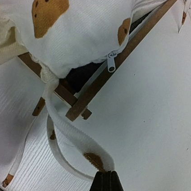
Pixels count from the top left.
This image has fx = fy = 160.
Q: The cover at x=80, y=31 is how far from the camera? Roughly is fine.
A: Roughly 11 cm from the viewpoint.
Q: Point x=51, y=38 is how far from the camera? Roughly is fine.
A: Roughly 11 cm from the viewpoint.
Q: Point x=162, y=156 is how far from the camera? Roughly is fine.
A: Roughly 26 cm from the viewpoint.
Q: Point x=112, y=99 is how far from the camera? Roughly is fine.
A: Roughly 26 cm from the viewpoint.
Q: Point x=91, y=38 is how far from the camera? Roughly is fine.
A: Roughly 11 cm from the viewpoint.
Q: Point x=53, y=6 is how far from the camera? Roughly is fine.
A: Roughly 10 cm from the viewpoint.
